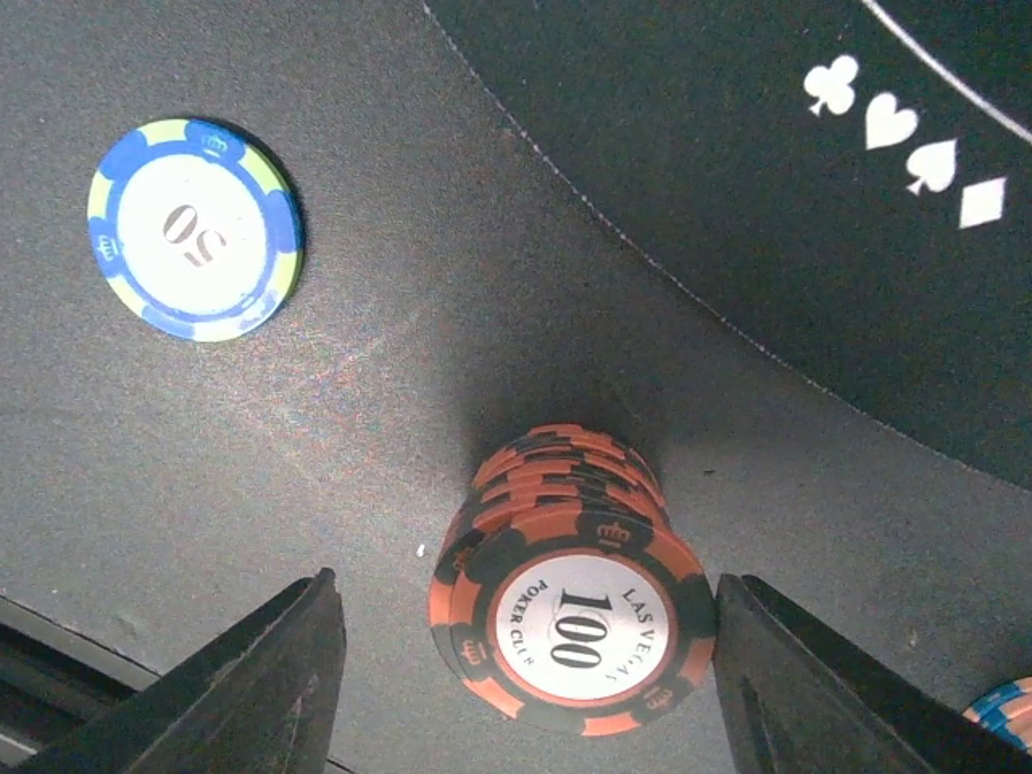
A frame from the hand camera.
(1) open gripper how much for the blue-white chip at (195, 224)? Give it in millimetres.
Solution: 40 millimetres
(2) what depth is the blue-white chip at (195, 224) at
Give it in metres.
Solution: 0.115 metres
